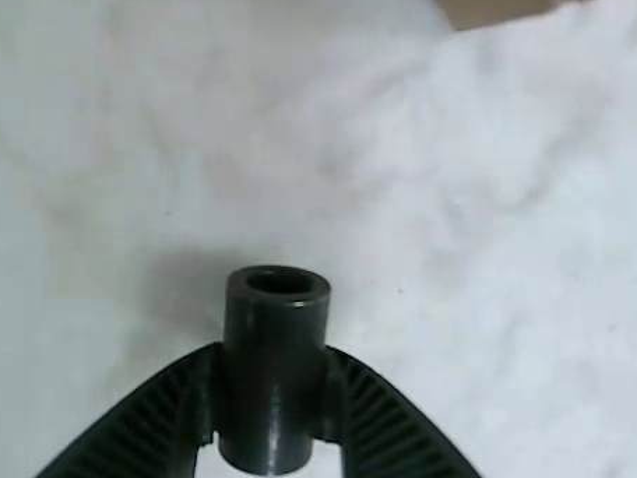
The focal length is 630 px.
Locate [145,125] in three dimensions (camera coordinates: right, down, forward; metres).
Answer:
(-0.032, -0.021, 0.117)

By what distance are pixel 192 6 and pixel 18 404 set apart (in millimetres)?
87

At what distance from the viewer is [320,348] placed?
11.2 centimetres

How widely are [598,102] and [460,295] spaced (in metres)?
0.045

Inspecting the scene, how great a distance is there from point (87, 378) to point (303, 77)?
7.5cm

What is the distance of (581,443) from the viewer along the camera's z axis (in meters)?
0.143

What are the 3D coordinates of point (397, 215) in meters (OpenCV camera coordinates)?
(0.016, -0.005, 0.126)

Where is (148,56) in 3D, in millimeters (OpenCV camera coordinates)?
(-31, -33, 115)

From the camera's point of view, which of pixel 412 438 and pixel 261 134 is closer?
pixel 412 438

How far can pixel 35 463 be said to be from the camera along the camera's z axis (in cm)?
13.1

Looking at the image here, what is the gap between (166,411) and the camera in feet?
0.331

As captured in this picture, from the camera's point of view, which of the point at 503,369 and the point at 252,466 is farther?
the point at 503,369

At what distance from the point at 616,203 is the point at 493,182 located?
2.5 cm

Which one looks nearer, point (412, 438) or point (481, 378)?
point (412, 438)

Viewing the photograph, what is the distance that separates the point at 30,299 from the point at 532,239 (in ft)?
0.333

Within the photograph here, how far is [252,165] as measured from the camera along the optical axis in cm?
12.1

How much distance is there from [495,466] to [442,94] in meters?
0.083

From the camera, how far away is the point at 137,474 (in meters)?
0.087

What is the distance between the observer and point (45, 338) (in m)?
0.125

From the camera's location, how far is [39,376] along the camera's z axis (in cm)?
12.7

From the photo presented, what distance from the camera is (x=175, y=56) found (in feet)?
0.379
